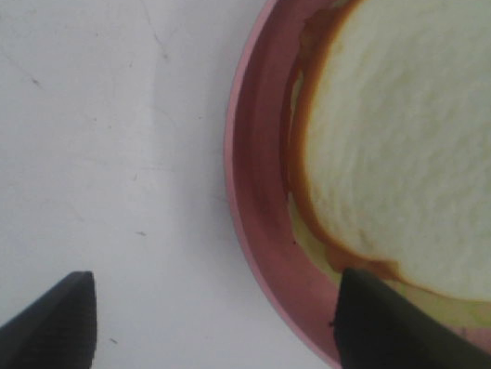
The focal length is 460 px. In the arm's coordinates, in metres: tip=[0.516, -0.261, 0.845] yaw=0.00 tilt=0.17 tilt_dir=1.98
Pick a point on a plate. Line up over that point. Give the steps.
Plate: at (256, 211)
Where the gripper would land: (224, 208)
Error right in the image ~ 0.014 m
Error up in the image ~ 0.003 m
Image right, in the arm's axes = (cos(yaw), sin(yaw)) = (cos(0.00), sin(0.00)) = (1.000, 0.000)
Image up, in the arm's axes = (-sin(yaw), cos(yaw)) = (0.000, 1.000)
Move = error right * image right + error up * image up = 0.014 * (1.000, 0.000) + 0.003 * (0.000, 1.000) = (0.014, 0.003) m
Goal = tip + move = (0.516, -0.261) + (0.014, 0.003) = (0.530, -0.258) m
Length of the move = sqrt(0.014**2 + 0.003**2) = 0.014 m
Lined up to begin with (within 0.02 m)? 0.014 < 0.02, so yes
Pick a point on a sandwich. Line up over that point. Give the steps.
Sandwich: at (419, 137)
Where the gripper would land: (224, 208)
Error right in the image ~ 0.064 m
Error up in the image ~ 0.040 m
Image right, in the arm's axes = (cos(yaw), sin(yaw)) = (cos(0.00), sin(0.00)) = (1.000, 0.000)
Image up, in the arm's axes = (-sin(yaw), cos(yaw)) = (0.000, 1.000)
Move = error right * image right + error up * image up = 0.064 * (1.000, 0.000) + 0.040 * (0.000, 1.000) = (0.064, 0.040) m
Goal = tip + move = (0.516, -0.261) + (0.064, 0.040) = (0.580, -0.221) m
Length of the move = sqrt(0.064**2 + 0.040**2) = 0.075 m
Lined up to begin with (within 0.02 m)? 0.075 >= 0.02, so no
